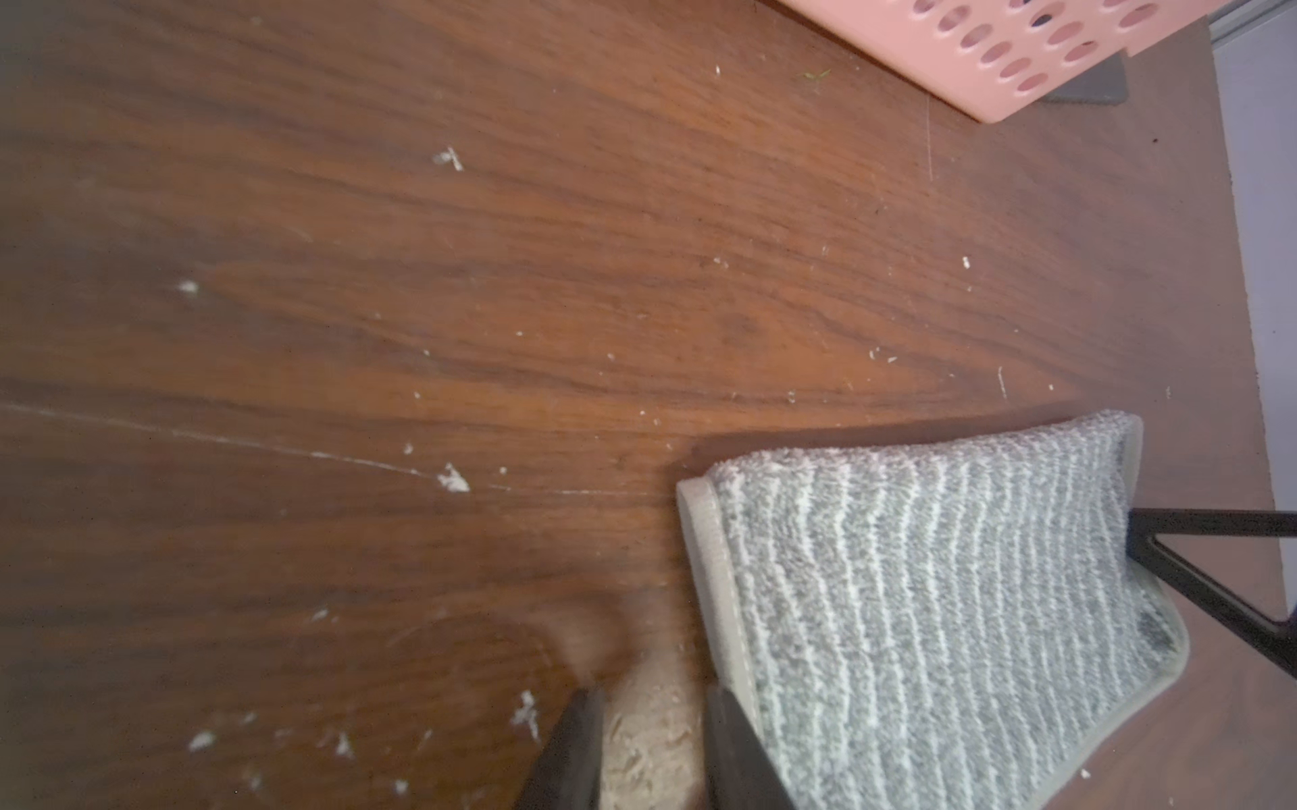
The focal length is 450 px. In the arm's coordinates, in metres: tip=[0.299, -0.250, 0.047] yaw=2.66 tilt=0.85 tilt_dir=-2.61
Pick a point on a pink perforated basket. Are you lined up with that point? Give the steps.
Pink perforated basket: at (988, 52)
Going straight down, the gripper lands at: (612, 666)
Offset right in the picture ≈ 0.123 m
Offset up in the picture ≈ 0.192 m
Picture right, in the arm's axes = (cos(yaw), sin(yaw)) = (cos(2.66), sin(2.66)) = (-0.886, 0.463)
Picture up, in the arm's axes = (-sin(yaw), cos(yaw)) = (-0.463, -0.886)
Move = offset right · picture right + offset up · picture up = 0.123 · (-0.886, 0.463) + 0.192 · (-0.463, -0.886) = (-0.198, -0.113) m
New position = tip + move = (0.299, -0.250) + (-0.198, -0.113) = (0.101, -0.363) m
Distance to move = √((-0.198)² + (-0.113)²) = 0.228 m
Lined up (within 0.02 m)? 0.228 ≥ 0.02, so no
